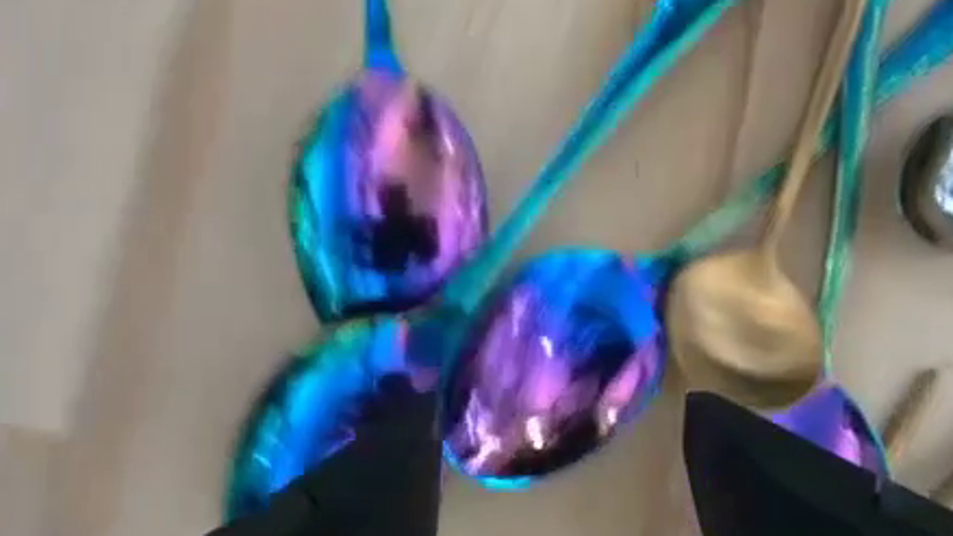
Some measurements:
Prompt: If I put my fingers on the right side of the slim iridescent teal-purple spoon near (552, 378), from the camera's view, are they between the slim iridescent teal-purple spoon near (552, 378) and the gold spoon near (741, 315)?
Response: Yes.

Prompt: Would a rightward swipe starting at the gold spoon near (741, 315), as seen by the camera, head toward the slim iridescent teal-purple spoon near (552, 378)?
Response: No.

